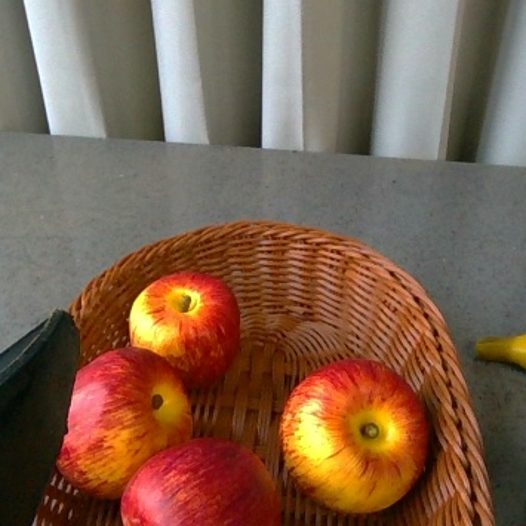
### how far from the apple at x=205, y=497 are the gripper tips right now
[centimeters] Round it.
16

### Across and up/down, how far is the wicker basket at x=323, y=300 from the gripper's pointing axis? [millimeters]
39 to the right, 203 down

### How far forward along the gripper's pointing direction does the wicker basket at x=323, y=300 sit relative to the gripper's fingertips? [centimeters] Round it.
26

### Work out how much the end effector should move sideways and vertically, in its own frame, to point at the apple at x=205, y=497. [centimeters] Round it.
3 to the left, 15 down

